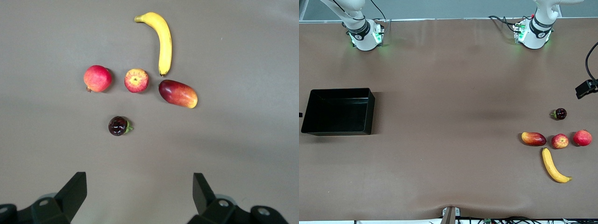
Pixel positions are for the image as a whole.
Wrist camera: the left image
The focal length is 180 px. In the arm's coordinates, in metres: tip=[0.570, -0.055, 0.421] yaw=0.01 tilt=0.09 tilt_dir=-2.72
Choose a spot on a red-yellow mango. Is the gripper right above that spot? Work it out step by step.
Red-yellow mango: pixel (177, 93)
Spot straight below the gripper: (158, 117)
Gap right in the image: about 0.058 m
Gap up in the image: about 0.075 m
Image right, in the arm's axes = (cos(yaw), sin(yaw)) = (cos(0.01), sin(0.01)) = (1.000, 0.010)
Image up, in the arm's axes = (-sin(yaw), cos(yaw)) = (-0.010, 1.000)
Move = gap right * image right + gap up * image up = 0.058 * (1.000, 0.010) + 0.075 * (-0.010, 1.000) = (0.057, 0.076) m
Goal = tip + move = (0.570, -0.055) + (0.057, 0.076) = (0.627, 0.021) m
Length of the move = sqrt(0.057^2 + 0.076^2) = 0.095 m
Lined up (within 0.02 m)? 0.095 >= 0.02, so no
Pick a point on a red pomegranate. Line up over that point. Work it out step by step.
Red pomegranate: pixel (97, 78)
Spot straight below the gripper: (158, 117)
Gap right in the image: about -0.169 m
Gap up in the image: about 0.123 m
Image right, in the arm's axes = (cos(yaw), sin(yaw)) = (cos(0.01), sin(0.01)) = (1.000, 0.010)
Image up, in the arm's axes = (-sin(yaw), cos(yaw)) = (-0.010, 1.000)
Move = gap right * image right + gap up * image up = -0.169 * (1.000, 0.010) + 0.123 * (-0.010, 1.000) = (-0.170, 0.121) m
Goal = tip + move = (0.570, -0.055) + (-0.170, 0.121) = (0.400, 0.066) m
Length of the move = sqrt((-0.170)^2 + 0.121^2) = 0.209 m
Lined up before moving (within 0.02 m)? 0.209 >= 0.02, so no
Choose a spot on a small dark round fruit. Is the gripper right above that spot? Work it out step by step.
Small dark round fruit: pixel (119, 126)
Spot straight below the gripper: (158, 117)
Gap right in the image: about -0.118 m
Gap up in the image: about -0.022 m
Image right, in the arm's axes = (cos(yaw), sin(yaw)) = (cos(0.01), sin(0.01)) = (1.000, 0.010)
Image up, in the arm's axes = (-sin(yaw), cos(yaw)) = (-0.010, 1.000)
Move = gap right * image right + gap up * image up = -0.118 * (1.000, 0.010) + (-0.022) * (-0.010, 1.000) = (-0.118, -0.023) m
Goal = tip + move = (0.570, -0.055) + (-0.118, -0.023) = (0.452, -0.078) m
Length of the move = sqrt((-0.118)^2 + (-0.023)^2) = 0.120 m
Lined up (within 0.02 m)? 0.120 >= 0.02, so no
